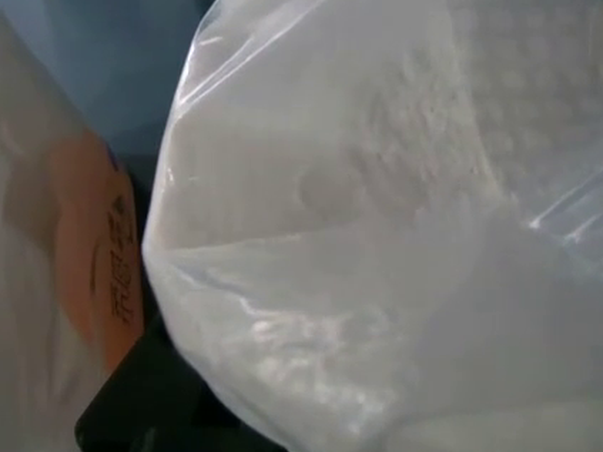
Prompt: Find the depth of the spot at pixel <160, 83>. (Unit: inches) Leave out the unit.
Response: 10.6

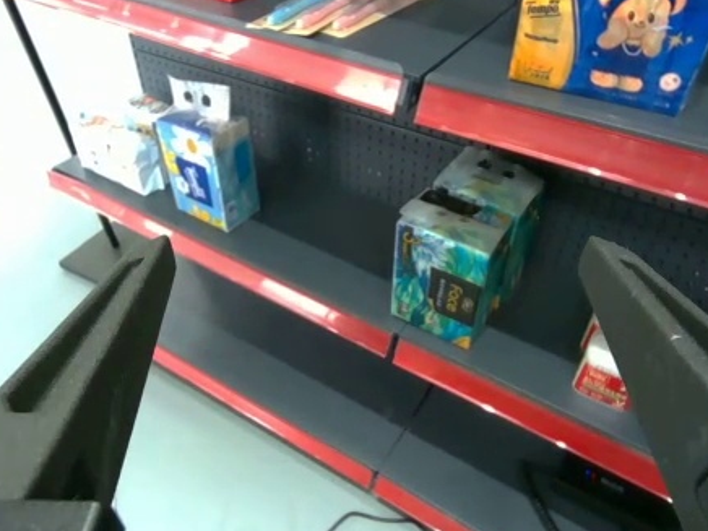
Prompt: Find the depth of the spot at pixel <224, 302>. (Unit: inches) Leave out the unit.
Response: 51.3

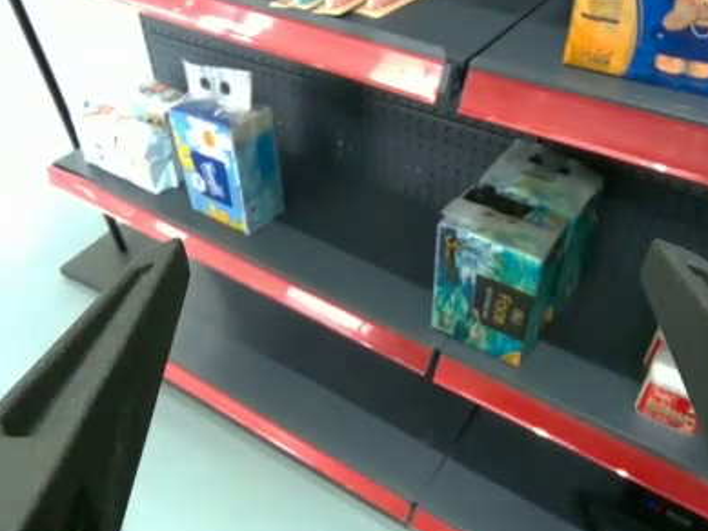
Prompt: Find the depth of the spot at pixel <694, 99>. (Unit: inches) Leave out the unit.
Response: 18.7

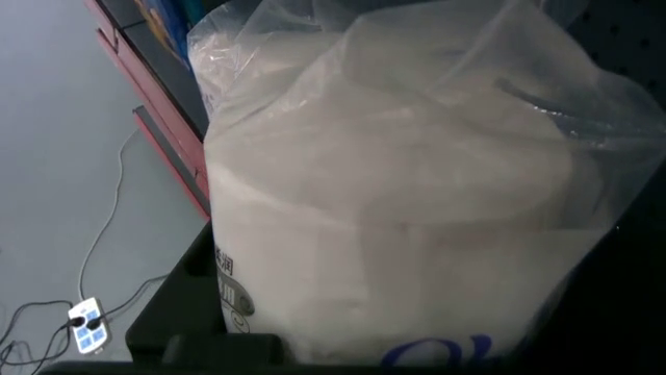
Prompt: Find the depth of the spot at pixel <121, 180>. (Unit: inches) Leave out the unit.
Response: 59.6

